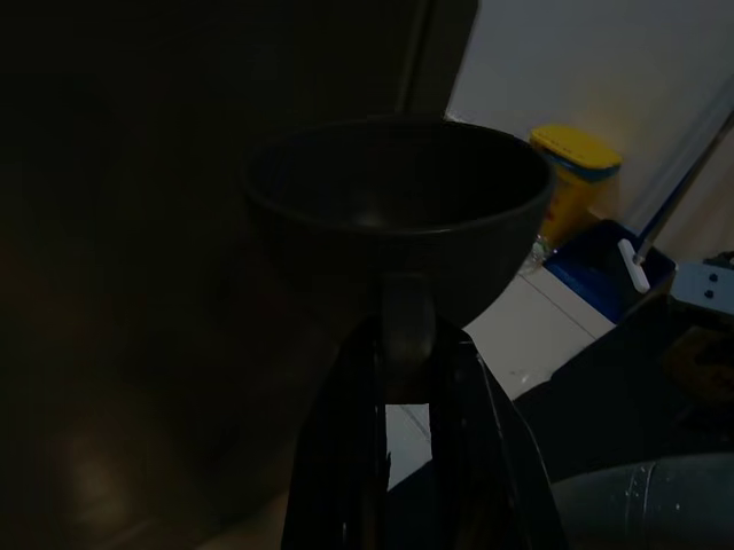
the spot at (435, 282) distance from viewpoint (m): 0.113
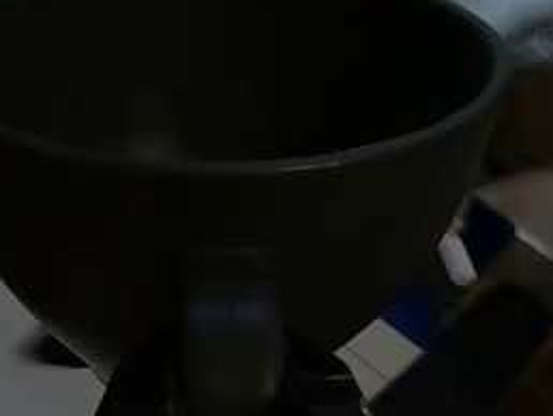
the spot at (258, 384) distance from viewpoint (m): 0.092
